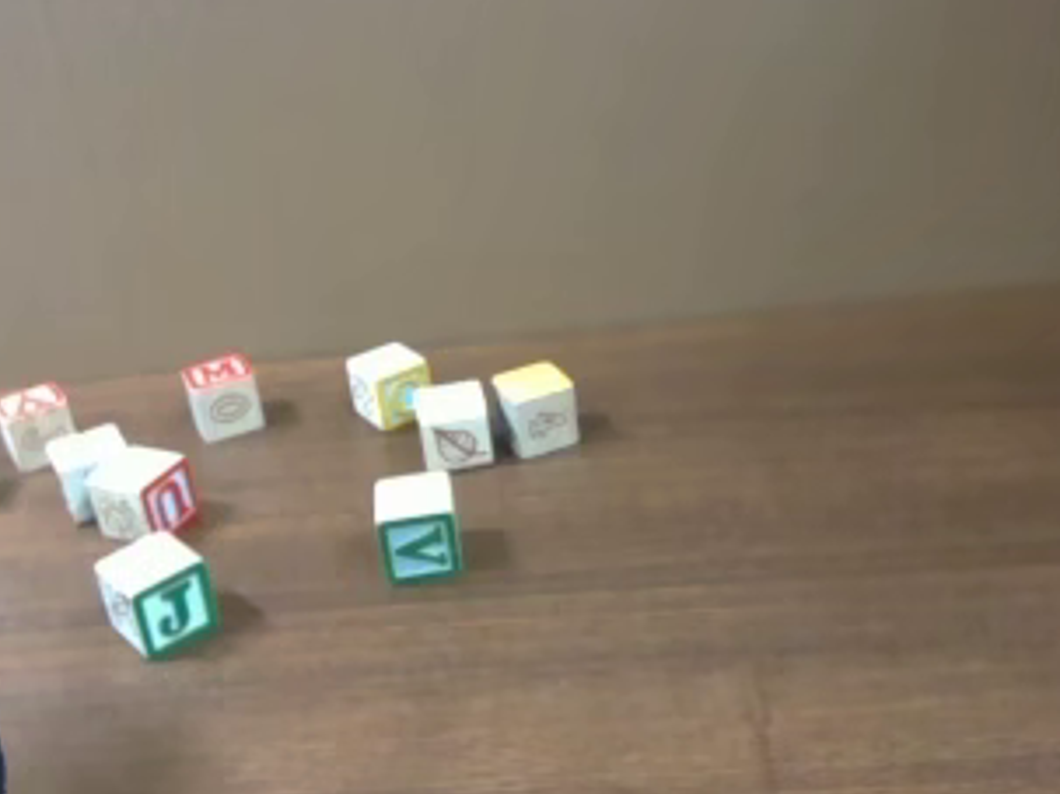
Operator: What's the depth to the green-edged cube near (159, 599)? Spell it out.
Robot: Forty-one centimetres
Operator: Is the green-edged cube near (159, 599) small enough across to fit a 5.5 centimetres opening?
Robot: Yep
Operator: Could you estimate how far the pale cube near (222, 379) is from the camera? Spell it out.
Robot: Fifty-six centimetres
